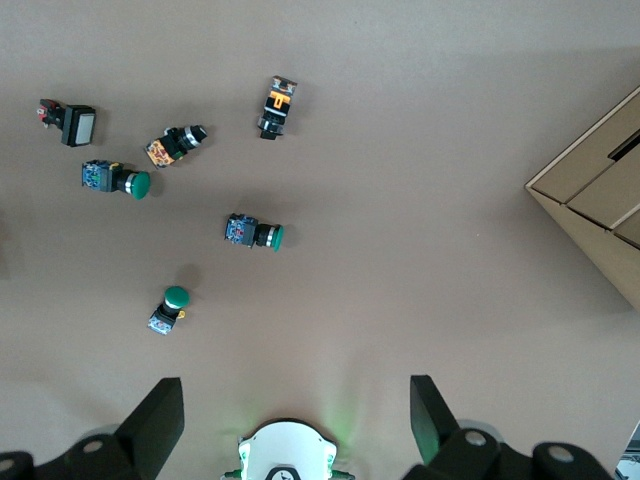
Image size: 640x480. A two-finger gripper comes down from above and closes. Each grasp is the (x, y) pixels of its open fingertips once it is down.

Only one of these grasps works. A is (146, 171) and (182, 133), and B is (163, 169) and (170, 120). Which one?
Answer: B

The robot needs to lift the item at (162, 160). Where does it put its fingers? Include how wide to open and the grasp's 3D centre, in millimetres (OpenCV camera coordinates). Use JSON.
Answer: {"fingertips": [[164, 121], [192, 159]], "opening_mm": 58, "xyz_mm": [-190, -133, 510]}

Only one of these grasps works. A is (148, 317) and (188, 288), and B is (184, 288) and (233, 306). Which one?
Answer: A

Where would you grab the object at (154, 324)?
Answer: [[151, 297], [190, 322]]

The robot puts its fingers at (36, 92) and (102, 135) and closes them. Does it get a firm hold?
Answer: Yes

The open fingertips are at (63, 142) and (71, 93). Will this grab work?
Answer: Yes

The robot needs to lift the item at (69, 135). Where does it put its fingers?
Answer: [[70, 153], [76, 87]]

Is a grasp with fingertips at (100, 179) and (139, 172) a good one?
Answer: No

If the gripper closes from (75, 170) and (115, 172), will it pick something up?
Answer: No

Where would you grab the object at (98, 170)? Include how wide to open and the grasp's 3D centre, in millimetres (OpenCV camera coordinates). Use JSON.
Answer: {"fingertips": [[118, 195], [121, 155]], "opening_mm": 58, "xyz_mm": [-278, -90, 528]}

